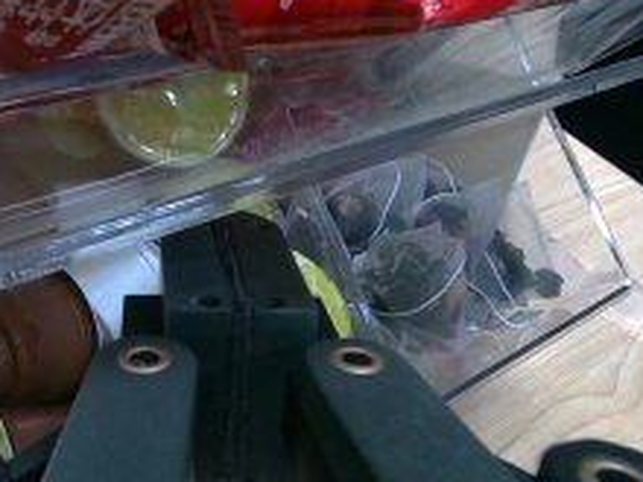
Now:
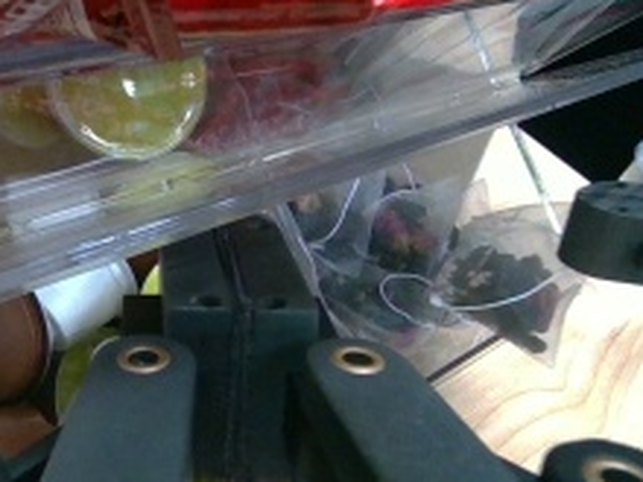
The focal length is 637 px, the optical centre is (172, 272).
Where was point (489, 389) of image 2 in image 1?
[535, 393]
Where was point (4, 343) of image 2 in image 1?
[56, 342]
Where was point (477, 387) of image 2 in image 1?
[524, 390]
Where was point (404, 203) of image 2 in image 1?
[445, 206]
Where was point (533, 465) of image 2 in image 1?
hidden
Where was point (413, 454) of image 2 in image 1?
on the gripper
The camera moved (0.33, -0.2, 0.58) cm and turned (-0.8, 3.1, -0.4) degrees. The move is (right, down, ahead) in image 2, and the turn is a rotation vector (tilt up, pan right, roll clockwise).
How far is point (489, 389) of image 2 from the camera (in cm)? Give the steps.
Match in image 1: (535, 393)
Lens distortion: small
Without the rotation = (535, 393) rotated by (0.8, -3.1, 0.4) degrees = (489, 383)
Parallax in y = 383 − 389 = -6 px, too small to triangulate
Estimated depth ≈ 31.3 cm
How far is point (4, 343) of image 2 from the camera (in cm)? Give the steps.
Match in image 1: (56, 342)
Lens distortion: small
Without the rotation = (56, 342) rotated by (0.8, -3.1, 0.4) degrees = (20, 333)
Parallax in x = 20 − 4 = 16 px
Pixels from centre = 20 − 172 = -152 px
Depth = (focal length × move right − pixels from centre × move ahead) ÷ parallax = (637 × 0.33 − (-152) × 0.58) ÷ 16 = (210.21 − (-88.16)) ÷ 16 = 298.37 ÷ 16 = 18.6 cm
